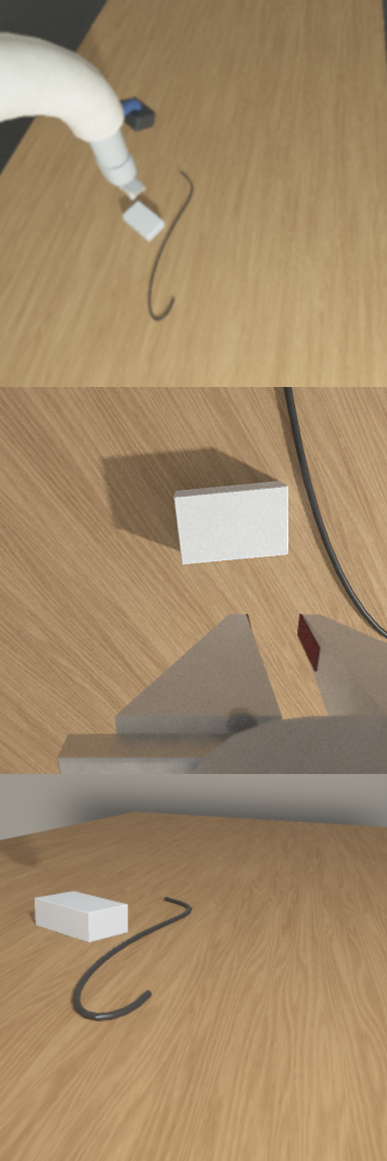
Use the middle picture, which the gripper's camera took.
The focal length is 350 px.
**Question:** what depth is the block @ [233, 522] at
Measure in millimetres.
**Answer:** 211

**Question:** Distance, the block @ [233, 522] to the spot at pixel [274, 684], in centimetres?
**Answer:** 15.3

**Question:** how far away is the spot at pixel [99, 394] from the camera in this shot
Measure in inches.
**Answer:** 8.1

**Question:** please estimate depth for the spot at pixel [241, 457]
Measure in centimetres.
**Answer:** 22.0

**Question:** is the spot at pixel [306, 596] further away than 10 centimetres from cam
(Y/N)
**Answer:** Y

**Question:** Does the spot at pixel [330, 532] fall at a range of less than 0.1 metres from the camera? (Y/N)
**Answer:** N

